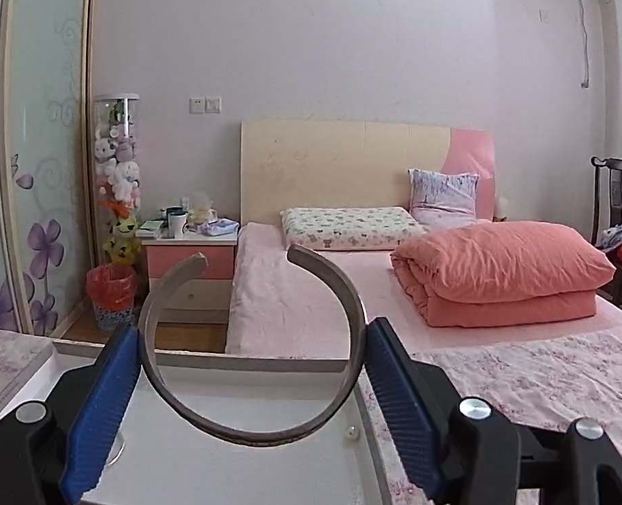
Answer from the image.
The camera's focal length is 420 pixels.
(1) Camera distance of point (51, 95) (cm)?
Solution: 162.6cm
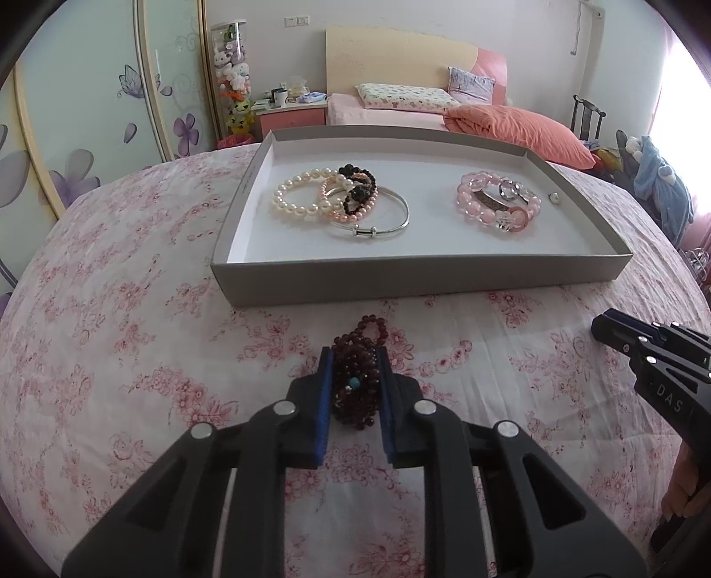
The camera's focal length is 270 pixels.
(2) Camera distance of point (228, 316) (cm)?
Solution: 14.4cm
